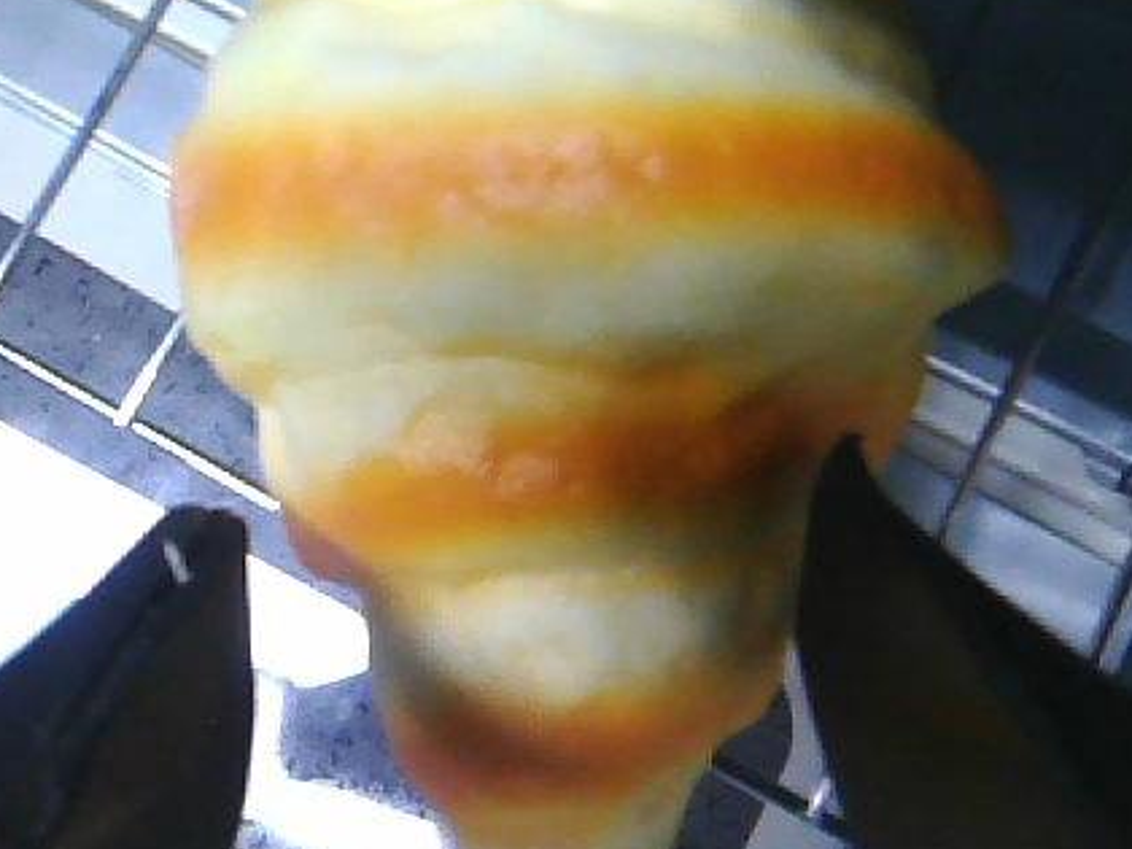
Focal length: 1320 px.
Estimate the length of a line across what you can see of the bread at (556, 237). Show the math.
True size ≈ 6.8 cm
Opposite edges: (243, 388), (918, 63)
Size in pixels = √((918 - 243)² + (388 - 63)²) = 749 px
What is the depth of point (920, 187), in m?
0.111
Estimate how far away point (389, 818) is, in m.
0.219
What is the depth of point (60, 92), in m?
0.211
